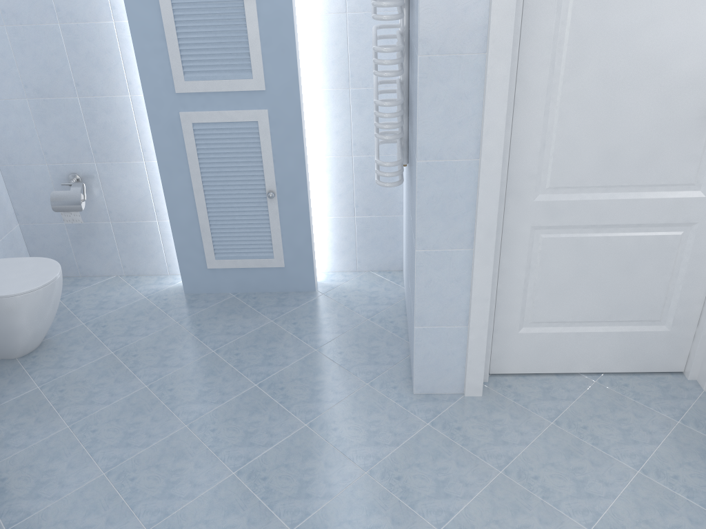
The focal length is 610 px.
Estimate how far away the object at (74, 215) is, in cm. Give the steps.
Endpoints: (84, 201), (64, 222)
Actual span ≈ 14.7 cm
Span in pixels = √((84 - 64)² + (222 - 201)²) = 29 px
Depth = focal length · actual span / span in pixels = 610 · 14.7 / 29 = 309.2 cm
